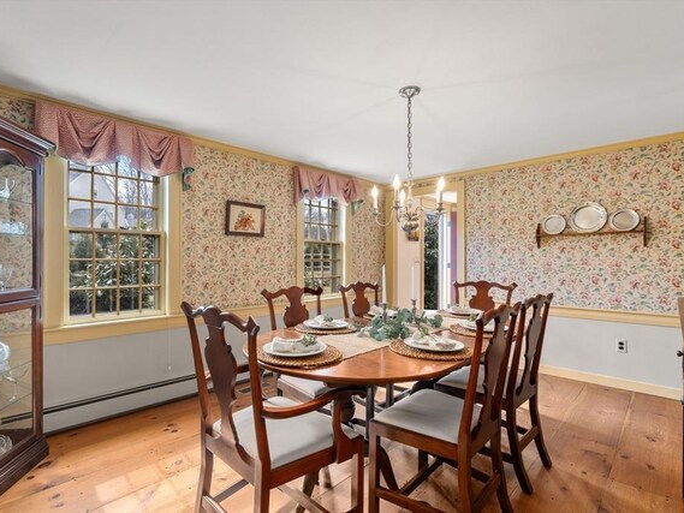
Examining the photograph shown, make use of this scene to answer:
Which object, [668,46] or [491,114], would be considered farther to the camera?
[491,114]

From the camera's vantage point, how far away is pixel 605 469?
7.39 feet

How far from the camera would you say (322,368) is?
5.39 feet

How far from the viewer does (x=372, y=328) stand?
2239mm

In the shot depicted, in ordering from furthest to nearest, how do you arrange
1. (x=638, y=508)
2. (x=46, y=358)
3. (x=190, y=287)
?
(x=190, y=287), (x=46, y=358), (x=638, y=508)

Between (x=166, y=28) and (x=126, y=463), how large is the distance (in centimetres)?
241

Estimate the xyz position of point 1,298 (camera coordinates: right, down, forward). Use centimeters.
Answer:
(-183, 23, 194)

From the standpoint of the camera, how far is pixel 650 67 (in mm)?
2193

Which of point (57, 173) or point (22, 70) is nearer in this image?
point (22, 70)

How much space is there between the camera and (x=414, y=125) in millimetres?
3065

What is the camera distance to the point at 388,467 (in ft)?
6.20

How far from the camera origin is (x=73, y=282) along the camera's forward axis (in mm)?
2686

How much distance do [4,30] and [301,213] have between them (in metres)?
2.79

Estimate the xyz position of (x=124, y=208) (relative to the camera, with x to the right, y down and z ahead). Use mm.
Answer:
(-1749, -386, 2941)

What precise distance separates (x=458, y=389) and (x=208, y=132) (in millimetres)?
2760

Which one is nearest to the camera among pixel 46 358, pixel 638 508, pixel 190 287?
pixel 638 508

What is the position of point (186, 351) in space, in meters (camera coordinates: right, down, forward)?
(-1.35, 0.83, 3.21)

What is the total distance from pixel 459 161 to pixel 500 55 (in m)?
2.18

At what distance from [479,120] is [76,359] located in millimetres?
3482

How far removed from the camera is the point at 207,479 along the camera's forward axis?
163cm

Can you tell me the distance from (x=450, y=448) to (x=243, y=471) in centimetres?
84

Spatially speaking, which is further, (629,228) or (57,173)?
(629,228)

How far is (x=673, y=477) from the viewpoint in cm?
216
